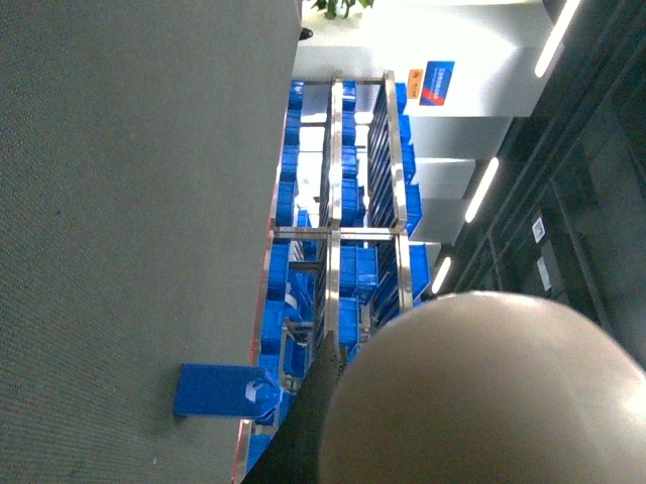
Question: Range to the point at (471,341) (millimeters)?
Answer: Looks like 76mm.

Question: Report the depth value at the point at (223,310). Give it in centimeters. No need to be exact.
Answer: Its depth is about 56cm.

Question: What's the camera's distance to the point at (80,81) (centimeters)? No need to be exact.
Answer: Somewhere near 23cm.

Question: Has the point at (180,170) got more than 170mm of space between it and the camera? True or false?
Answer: true

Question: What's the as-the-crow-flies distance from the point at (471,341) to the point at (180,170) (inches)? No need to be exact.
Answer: Best guess: 15in.

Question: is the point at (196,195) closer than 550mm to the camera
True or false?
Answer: true

